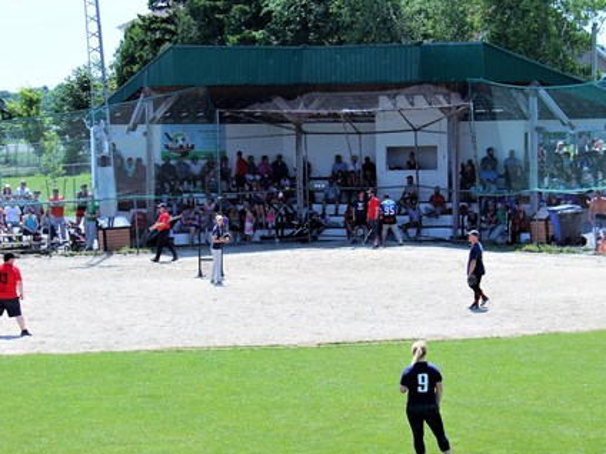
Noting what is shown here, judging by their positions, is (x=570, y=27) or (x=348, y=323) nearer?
(x=348, y=323)

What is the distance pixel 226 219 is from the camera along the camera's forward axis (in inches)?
1464

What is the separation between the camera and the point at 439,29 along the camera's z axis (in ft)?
203

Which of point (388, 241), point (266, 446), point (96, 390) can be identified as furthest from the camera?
point (388, 241)

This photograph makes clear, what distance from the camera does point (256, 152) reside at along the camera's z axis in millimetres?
41080

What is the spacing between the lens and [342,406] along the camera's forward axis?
1617 cm

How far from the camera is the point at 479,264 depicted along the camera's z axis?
78.6 ft

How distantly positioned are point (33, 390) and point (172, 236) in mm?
19400

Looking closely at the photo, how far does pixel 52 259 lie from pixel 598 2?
36410mm

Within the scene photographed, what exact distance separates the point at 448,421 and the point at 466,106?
21.9 metres

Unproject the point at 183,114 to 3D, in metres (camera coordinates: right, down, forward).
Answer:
(-3.75, -3.53, 38.27)

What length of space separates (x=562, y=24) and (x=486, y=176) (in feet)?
87.4

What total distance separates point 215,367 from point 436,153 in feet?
69.1

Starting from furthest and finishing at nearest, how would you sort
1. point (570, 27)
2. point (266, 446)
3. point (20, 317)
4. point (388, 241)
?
1. point (570, 27)
2. point (388, 241)
3. point (20, 317)
4. point (266, 446)

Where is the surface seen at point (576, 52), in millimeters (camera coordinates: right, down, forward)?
(14758, -9445, 65061)

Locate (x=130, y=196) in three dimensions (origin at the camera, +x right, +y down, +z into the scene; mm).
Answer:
(-5112, -912, 36210)

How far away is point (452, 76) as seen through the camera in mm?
36401

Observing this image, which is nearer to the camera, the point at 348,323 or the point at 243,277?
the point at 348,323

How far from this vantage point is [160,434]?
14.9 meters

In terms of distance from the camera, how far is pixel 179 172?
37.3 meters

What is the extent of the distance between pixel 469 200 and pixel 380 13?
73.1ft

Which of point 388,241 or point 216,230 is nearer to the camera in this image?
point 216,230

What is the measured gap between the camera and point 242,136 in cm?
4060
